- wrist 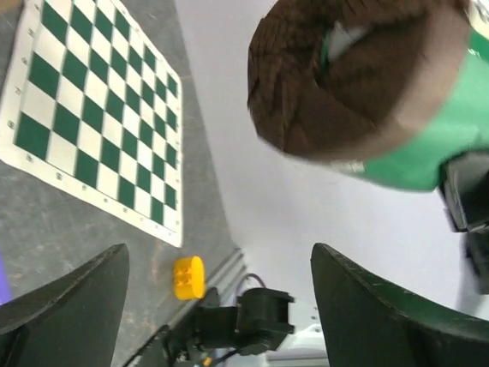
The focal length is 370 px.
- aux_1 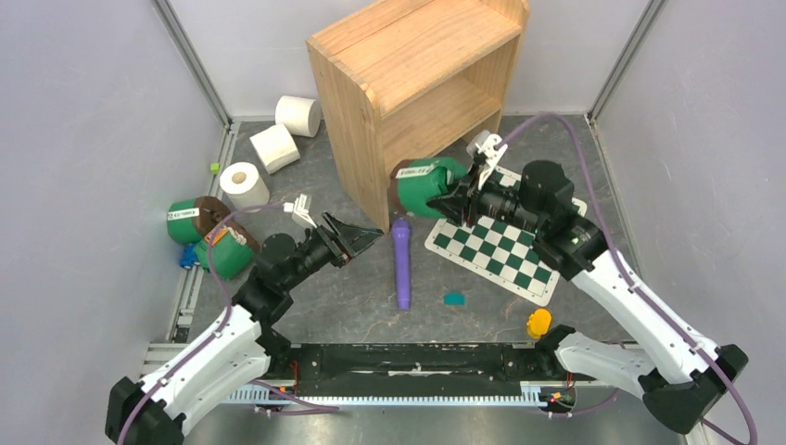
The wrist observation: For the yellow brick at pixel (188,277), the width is 5 centimeters.
